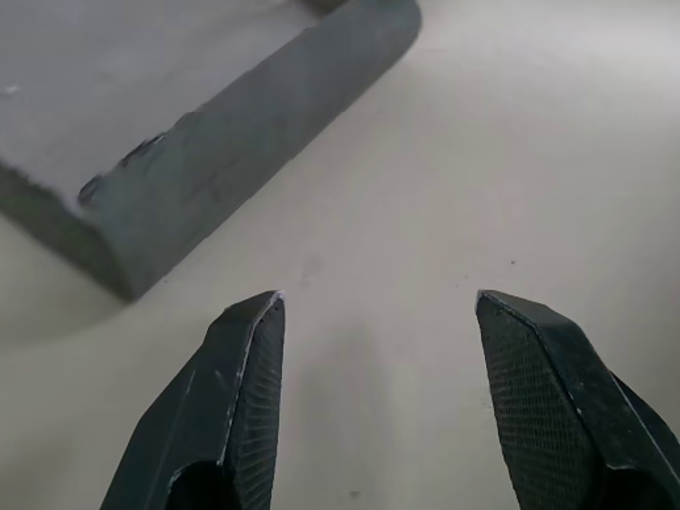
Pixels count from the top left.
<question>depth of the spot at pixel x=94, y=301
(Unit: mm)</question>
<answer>138 millimeters</answer>
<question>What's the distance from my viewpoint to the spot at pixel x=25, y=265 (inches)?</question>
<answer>5.6 inches</answer>
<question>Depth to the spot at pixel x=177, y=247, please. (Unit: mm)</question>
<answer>142 millimeters</answer>
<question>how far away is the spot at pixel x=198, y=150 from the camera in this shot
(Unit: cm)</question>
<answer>13.5 centimeters</answer>
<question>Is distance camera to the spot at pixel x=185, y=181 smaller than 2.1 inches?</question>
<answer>no</answer>
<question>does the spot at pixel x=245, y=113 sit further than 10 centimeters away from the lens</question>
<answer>yes</answer>
